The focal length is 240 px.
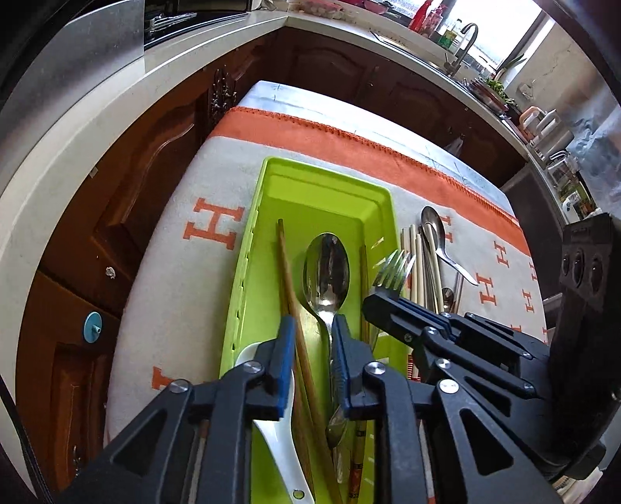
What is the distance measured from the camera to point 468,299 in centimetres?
24.8

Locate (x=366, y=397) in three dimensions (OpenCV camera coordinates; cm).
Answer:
(1.9, 4.4, 6.7)

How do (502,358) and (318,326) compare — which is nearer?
(502,358)

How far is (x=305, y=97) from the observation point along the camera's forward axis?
339 millimetres

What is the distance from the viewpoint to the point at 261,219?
8.08 inches

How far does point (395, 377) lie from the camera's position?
71mm

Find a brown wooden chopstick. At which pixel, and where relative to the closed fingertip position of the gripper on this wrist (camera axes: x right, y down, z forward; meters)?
[289,279], offset (-0.015, -0.022, 0.055)

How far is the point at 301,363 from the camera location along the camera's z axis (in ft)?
0.528

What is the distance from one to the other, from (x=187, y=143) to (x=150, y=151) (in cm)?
10.6

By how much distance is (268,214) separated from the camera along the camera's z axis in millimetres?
210

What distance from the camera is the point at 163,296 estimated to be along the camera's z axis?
157 millimetres

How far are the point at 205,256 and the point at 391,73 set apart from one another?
0.796 meters

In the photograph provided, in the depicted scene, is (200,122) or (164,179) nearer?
(164,179)

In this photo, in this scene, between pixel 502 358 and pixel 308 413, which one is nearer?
pixel 502 358

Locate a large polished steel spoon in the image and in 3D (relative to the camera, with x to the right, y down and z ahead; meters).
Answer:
[326,271], at (0.013, 0.007, 0.176)

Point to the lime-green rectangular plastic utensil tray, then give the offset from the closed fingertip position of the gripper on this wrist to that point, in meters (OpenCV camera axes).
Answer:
[382, 206], offset (0.069, -0.088, 0.081)

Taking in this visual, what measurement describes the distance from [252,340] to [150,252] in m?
0.112

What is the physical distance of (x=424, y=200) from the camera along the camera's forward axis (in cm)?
29.6

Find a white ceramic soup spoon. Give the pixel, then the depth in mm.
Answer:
(280, 446), 120 mm

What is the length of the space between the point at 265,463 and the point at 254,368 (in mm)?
118

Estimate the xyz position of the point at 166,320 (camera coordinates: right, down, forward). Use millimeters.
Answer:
(-105, 42, 151)
